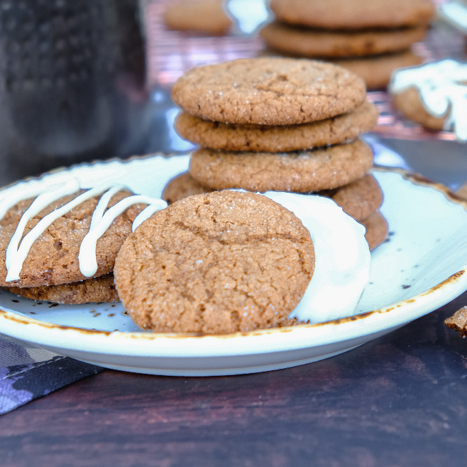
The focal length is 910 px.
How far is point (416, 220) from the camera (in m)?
0.366
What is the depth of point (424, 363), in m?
0.296
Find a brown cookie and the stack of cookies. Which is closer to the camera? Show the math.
Brown cookie: at (214, 266), depth ≈ 28.4 cm
Stack of cookies: at (280, 133), depth ≈ 32.9 cm
Compare the depths: 28.4 < 32.9
Closer: brown cookie
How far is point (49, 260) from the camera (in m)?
0.301
